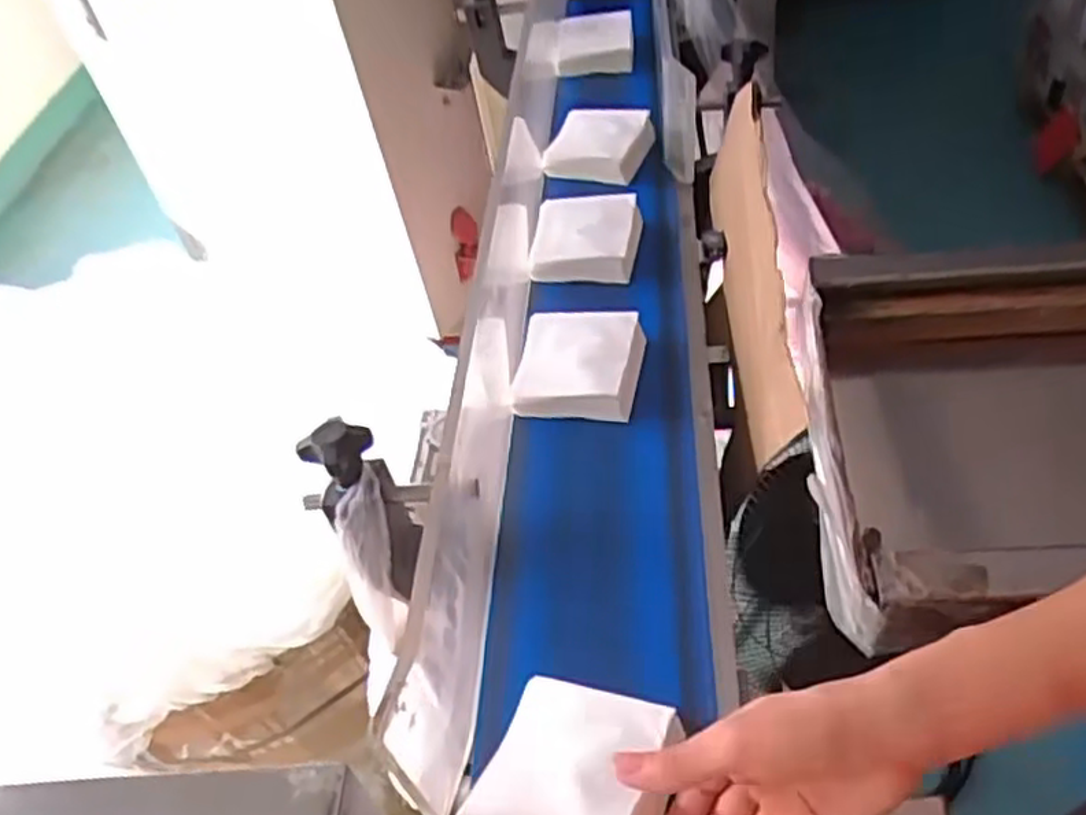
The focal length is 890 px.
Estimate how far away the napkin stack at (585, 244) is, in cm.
82.1
